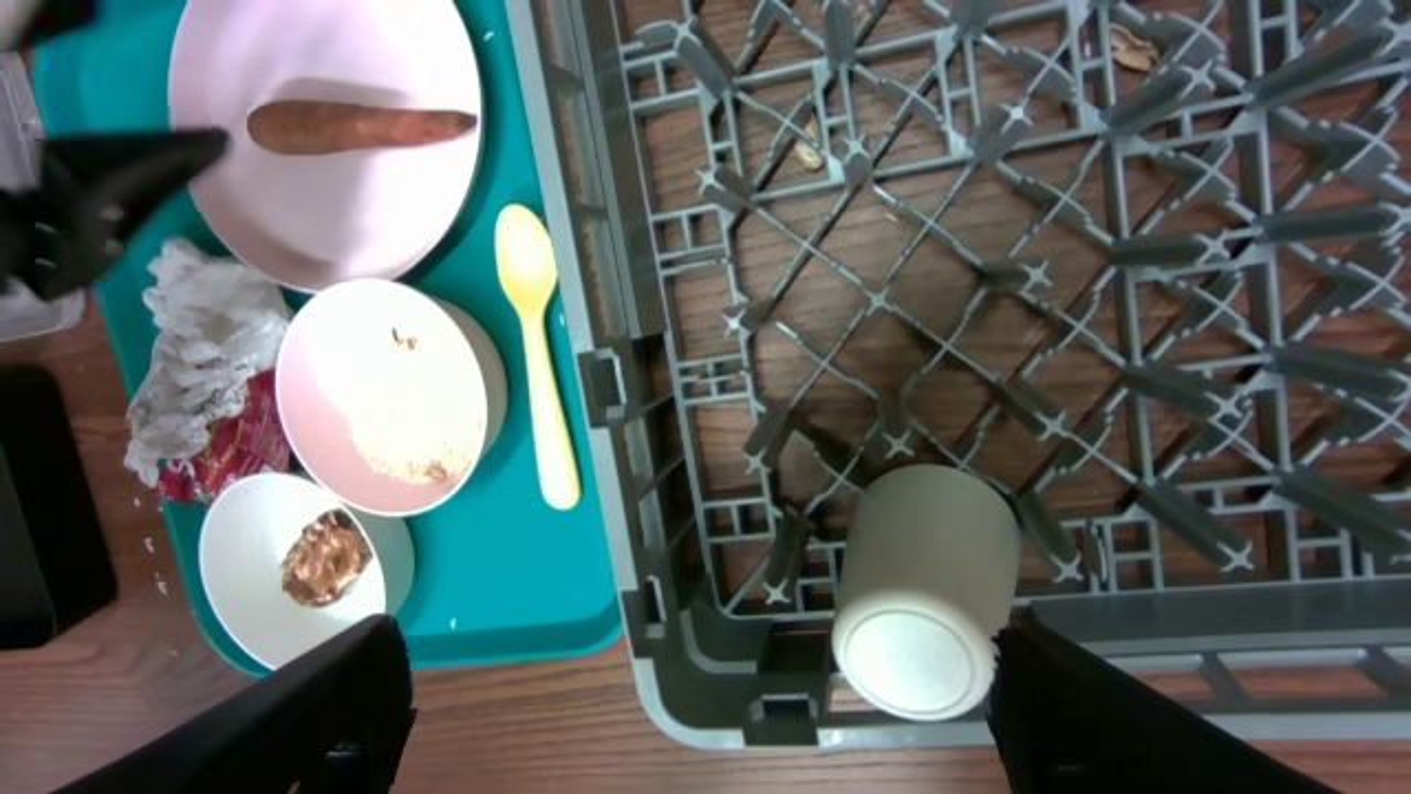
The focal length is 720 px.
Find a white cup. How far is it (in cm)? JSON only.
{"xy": [933, 537], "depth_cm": 27.1}
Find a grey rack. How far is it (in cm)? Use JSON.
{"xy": [1138, 360], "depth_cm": 30.4}
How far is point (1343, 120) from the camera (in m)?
0.277
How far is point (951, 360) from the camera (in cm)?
32.8
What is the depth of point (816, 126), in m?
0.323
